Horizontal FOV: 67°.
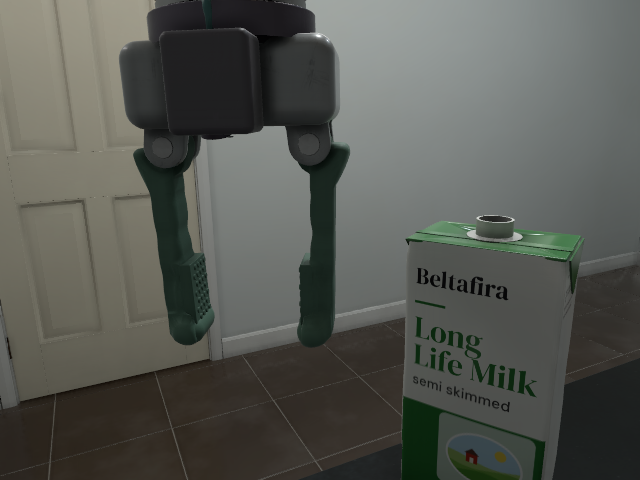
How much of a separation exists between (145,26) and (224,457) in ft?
5.364

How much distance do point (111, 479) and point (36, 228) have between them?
3.203ft

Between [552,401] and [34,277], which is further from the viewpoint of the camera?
[34,277]

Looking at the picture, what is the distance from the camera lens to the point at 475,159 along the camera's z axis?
2765 millimetres

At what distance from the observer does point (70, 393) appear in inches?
81.33

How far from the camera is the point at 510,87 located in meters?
2.762

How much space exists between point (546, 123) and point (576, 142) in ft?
1.023

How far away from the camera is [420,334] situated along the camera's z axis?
0.999 feet

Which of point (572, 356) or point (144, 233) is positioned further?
point (572, 356)

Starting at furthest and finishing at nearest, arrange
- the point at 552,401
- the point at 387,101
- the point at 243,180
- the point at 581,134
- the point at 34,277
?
the point at 581,134 > the point at 387,101 > the point at 243,180 > the point at 34,277 > the point at 552,401

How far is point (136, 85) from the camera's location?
0.194 meters

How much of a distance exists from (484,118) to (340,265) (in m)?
1.167

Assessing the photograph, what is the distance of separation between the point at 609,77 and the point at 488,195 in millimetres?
1167

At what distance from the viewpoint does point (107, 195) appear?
1.973 m

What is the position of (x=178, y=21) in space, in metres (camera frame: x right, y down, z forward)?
(-0.052, -0.080, 0.178)

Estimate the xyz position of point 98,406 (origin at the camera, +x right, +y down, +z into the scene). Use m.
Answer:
(-0.894, 0.672, 1.969)

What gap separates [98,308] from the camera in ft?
6.755

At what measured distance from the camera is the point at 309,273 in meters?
0.222

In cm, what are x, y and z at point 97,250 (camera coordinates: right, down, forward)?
(-91.3, 4.3, 200.2)

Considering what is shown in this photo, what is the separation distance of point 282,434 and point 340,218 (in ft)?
3.596

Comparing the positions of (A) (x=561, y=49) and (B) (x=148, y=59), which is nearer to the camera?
(B) (x=148, y=59)

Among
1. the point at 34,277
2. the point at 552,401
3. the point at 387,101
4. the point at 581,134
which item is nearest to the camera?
the point at 552,401

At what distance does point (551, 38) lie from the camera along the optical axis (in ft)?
9.235
